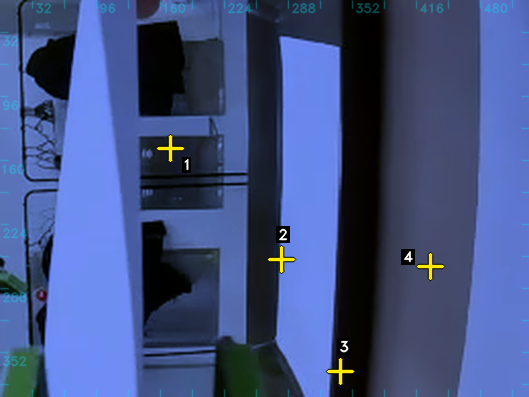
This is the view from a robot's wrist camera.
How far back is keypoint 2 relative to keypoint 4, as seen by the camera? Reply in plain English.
Around 0.31 metres, I think.
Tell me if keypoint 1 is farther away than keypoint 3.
Yes.
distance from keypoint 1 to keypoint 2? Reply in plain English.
~3.93 metres
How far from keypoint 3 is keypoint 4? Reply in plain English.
It's about 0.12 metres.
